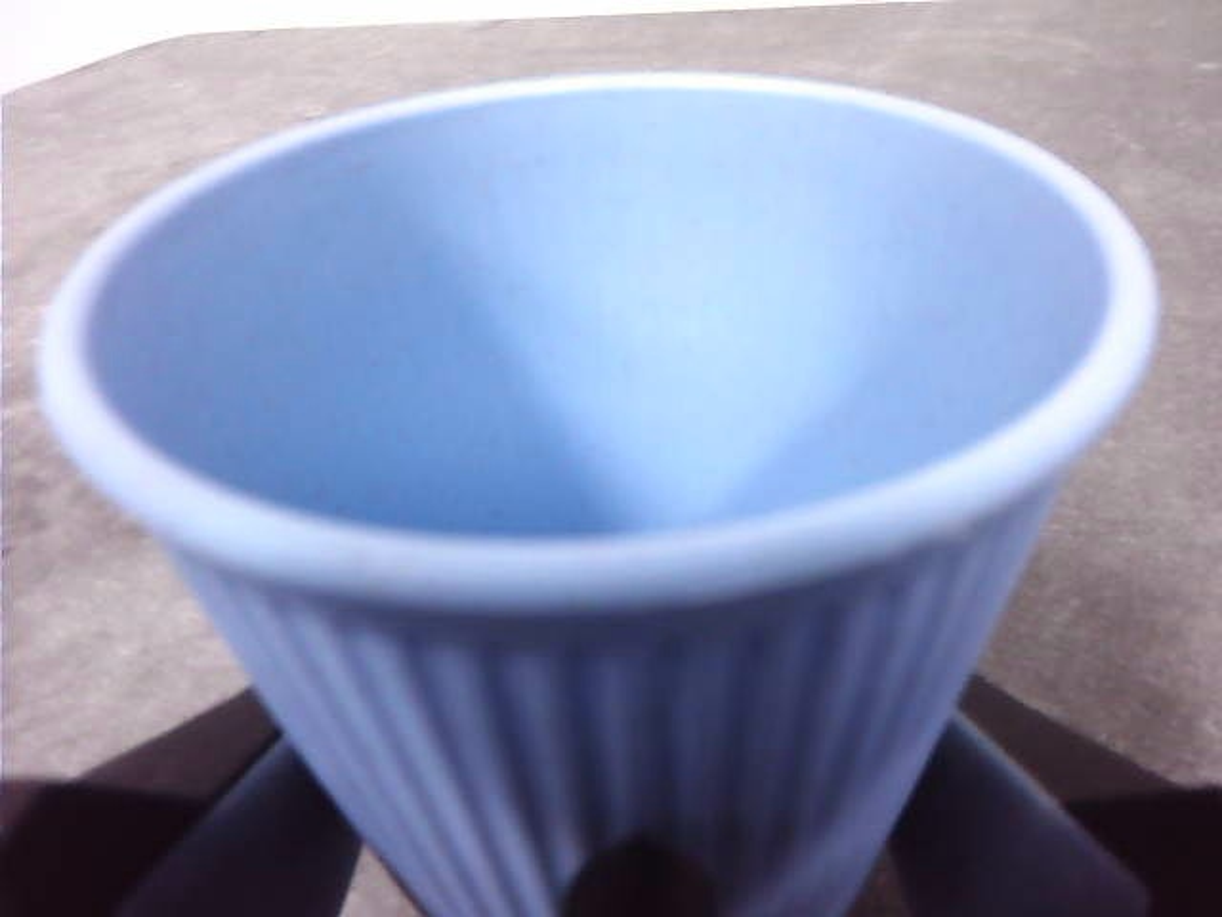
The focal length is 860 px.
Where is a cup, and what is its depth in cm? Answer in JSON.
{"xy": [590, 383], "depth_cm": 11.4}
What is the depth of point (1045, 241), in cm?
7.0
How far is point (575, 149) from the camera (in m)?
0.101
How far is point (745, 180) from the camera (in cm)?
9.9
